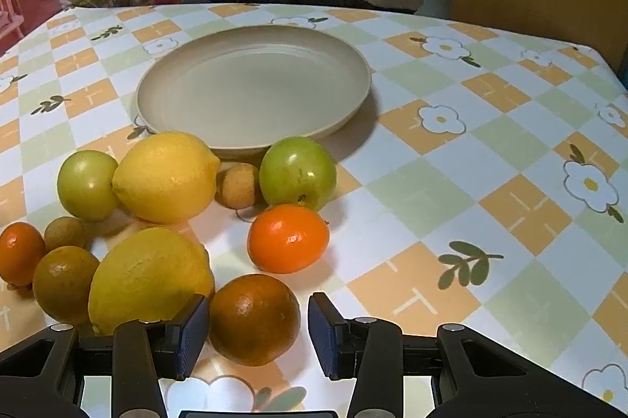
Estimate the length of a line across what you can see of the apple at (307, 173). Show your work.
True size ~ 4.7 cm
Opposite edges: (259, 168), (337, 177)
Size in pixels = sqrt((337 - 259)**2 + (177 - 168)**2) = 79 px
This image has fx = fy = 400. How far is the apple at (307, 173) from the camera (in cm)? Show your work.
Depth = focal length * true size / size in pixels = 400 * 4.7 / 79 = 23.8 cm
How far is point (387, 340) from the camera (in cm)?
8.6
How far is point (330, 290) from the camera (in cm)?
21.6
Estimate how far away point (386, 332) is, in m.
0.091
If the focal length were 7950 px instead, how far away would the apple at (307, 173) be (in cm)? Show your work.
Depth = focal length * true size / size in pixels = 7950 * 4.7 / 79 = 473.0 cm
